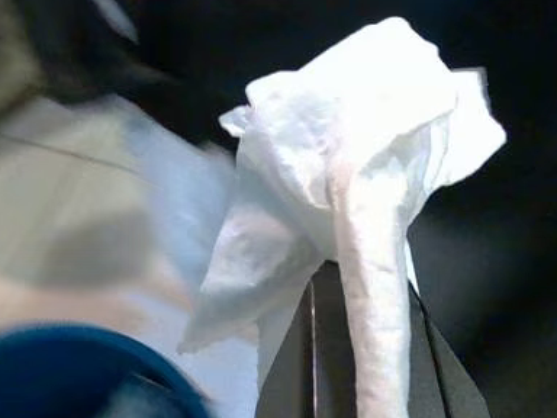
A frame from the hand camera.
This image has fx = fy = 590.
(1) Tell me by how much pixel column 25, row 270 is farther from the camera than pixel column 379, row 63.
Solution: approx. 0.765 metres
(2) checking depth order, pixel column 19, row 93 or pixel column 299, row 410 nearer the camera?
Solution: pixel column 299, row 410
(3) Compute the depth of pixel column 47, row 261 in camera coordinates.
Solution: approx. 0.889 metres
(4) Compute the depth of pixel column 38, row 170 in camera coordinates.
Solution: approx. 0.976 metres
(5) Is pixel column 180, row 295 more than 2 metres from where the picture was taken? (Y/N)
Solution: N
